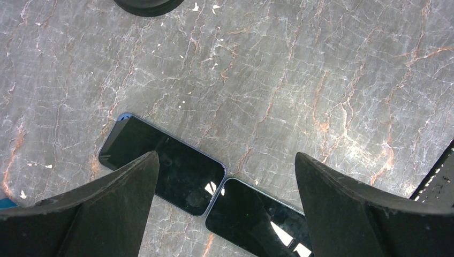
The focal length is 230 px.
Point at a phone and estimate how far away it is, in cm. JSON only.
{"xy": [191, 176], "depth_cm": 27.7}
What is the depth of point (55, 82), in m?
0.29
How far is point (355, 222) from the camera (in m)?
0.08
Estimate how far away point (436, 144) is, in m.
0.28
